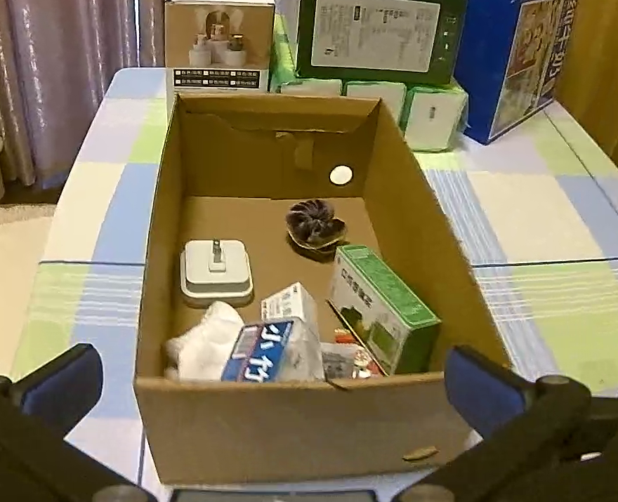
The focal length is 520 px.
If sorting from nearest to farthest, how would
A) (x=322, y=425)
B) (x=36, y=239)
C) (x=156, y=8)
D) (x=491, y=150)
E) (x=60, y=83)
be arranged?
(x=322, y=425)
(x=491, y=150)
(x=36, y=239)
(x=156, y=8)
(x=60, y=83)

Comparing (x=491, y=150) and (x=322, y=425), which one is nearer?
(x=322, y=425)

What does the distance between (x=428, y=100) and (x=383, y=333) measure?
0.369 meters

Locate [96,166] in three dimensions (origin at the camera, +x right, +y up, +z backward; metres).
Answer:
(-0.262, 0.103, -0.604)

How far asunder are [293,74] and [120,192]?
25.4 centimetres

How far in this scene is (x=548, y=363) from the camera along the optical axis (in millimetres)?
457

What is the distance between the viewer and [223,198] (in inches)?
22.90

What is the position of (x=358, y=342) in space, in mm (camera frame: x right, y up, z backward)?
(42, -78, -440)

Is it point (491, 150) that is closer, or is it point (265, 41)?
point (265, 41)

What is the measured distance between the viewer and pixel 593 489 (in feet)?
0.192

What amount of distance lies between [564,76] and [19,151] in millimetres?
1694

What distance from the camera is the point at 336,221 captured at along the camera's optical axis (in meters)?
0.518

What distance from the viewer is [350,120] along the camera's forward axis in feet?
1.741

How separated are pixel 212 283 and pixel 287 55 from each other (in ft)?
1.177

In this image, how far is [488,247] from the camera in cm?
57.3

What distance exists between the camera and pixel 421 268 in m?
0.431

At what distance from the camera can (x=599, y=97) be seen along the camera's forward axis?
956 millimetres

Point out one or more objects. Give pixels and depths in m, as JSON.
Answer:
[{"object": "white sock", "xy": [205, 345], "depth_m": 0.369}, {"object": "white charger plug", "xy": [217, 272], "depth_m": 0.456}, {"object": "blue milk case", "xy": [521, 50], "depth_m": 0.657}, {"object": "green carton", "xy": [384, 307], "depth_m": 0.397}, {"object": "blue-and-white packet", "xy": [265, 352], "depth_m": 0.351}, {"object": "white product box", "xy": [220, 33], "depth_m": 0.591}]
